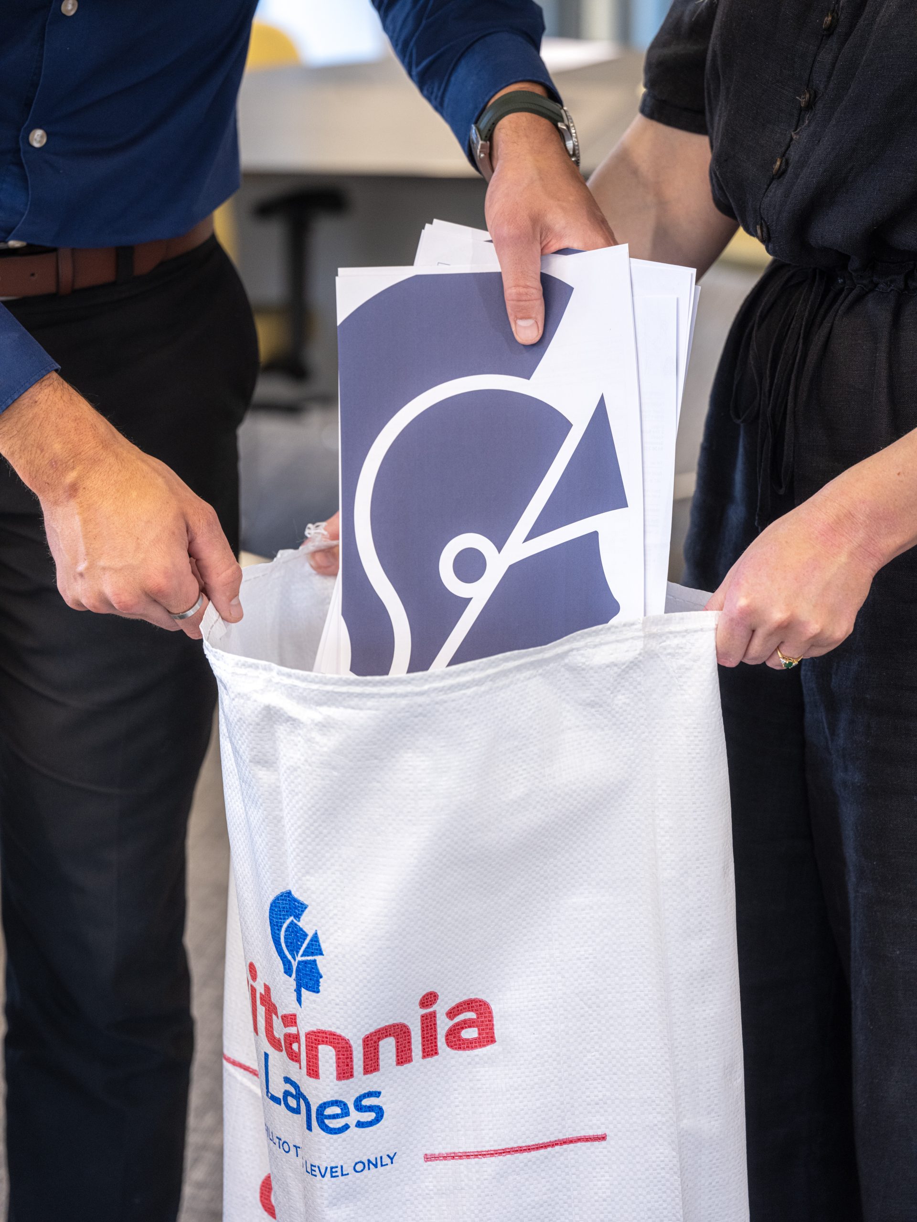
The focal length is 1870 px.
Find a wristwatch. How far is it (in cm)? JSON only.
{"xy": [512, 108], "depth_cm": 121.9}
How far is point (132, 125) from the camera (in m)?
1.22
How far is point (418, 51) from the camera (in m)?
1.33
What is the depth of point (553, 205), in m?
1.13
